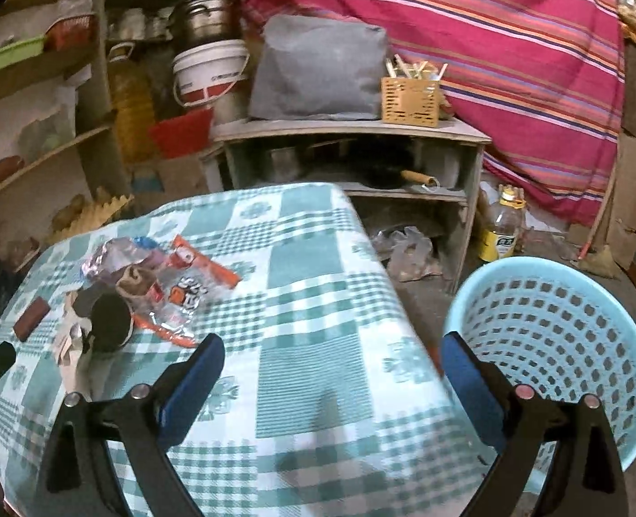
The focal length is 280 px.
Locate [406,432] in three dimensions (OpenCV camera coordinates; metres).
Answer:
(0.055, 0.113, 0.145)

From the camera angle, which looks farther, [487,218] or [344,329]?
[487,218]

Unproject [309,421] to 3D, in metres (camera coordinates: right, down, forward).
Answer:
(-0.007, 0.111, 0.166)

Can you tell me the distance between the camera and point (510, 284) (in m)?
0.255

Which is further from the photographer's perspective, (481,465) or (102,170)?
(102,170)

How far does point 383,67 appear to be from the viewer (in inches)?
24.72

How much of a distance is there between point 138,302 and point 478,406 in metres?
0.296

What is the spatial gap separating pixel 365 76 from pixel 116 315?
0.778 metres

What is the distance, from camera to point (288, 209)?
419 mm

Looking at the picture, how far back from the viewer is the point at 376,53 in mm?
601

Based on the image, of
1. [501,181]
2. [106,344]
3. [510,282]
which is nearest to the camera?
[106,344]

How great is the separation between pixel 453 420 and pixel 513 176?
1.211 m

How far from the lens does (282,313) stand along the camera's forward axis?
0.825 feet

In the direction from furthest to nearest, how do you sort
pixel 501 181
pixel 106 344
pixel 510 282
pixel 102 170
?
1. pixel 501 181
2. pixel 102 170
3. pixel 510 282
4. pixel 106 344

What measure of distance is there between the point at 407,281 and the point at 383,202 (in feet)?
1.061

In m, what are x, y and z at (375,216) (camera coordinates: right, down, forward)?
(0.221, -0.160, 1.033)

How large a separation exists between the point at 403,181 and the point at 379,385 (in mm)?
700

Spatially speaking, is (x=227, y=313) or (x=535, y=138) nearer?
(x=227, y=313)

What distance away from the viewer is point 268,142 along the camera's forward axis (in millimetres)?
870

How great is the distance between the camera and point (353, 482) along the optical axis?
0.126 meters

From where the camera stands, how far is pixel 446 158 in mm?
715

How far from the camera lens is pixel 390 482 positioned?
0.121 meters

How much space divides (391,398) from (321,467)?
0.068m
